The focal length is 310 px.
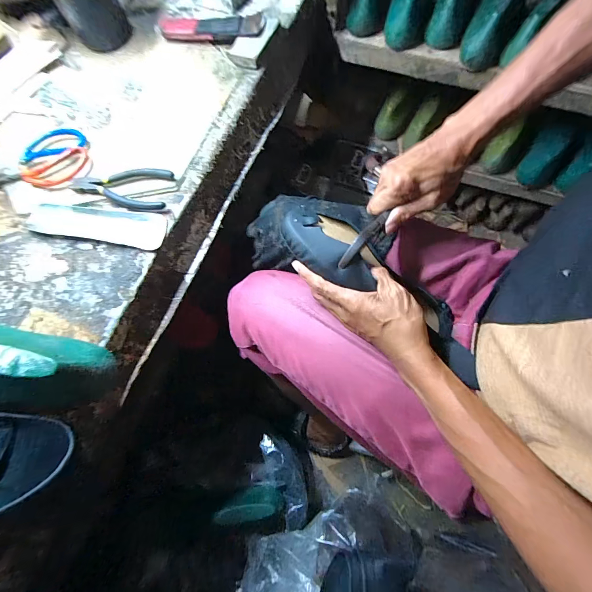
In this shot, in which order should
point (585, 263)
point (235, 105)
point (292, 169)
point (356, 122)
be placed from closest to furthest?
point (585, 263), point (235, 105), point (292, 169), point (356, 122)

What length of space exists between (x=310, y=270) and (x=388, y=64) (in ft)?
1.92

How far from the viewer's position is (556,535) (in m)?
0.24

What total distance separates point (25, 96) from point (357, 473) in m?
1.06

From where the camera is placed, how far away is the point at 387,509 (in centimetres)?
75.8

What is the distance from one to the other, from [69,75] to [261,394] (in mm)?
722

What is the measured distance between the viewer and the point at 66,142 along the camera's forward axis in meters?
0.48

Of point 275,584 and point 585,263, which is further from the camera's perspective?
point 275,584

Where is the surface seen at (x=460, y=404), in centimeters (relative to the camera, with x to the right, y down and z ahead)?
(16.3, 10.8, 31.1)

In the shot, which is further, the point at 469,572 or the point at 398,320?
the point at 469,572

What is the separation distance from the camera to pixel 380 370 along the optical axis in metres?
0.38

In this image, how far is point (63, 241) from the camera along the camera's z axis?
1.426 ft

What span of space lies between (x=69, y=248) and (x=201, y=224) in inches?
7.07

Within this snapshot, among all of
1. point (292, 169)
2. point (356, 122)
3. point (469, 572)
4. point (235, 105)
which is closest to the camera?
point (235, 105)

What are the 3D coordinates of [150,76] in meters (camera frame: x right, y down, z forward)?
(-0.241, -0.364, 0.519)

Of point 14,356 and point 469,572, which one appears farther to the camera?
point 469,572

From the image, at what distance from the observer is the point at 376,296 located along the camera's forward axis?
0.38 m

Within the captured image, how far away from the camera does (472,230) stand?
102.5cm

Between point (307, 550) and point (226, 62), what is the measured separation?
2.843 ft

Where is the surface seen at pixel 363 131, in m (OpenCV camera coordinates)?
(0.216, -0.525, 1.002)

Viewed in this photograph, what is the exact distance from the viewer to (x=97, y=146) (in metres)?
0.49

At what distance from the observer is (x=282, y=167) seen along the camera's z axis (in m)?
0.83

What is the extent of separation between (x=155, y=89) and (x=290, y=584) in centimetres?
89.1
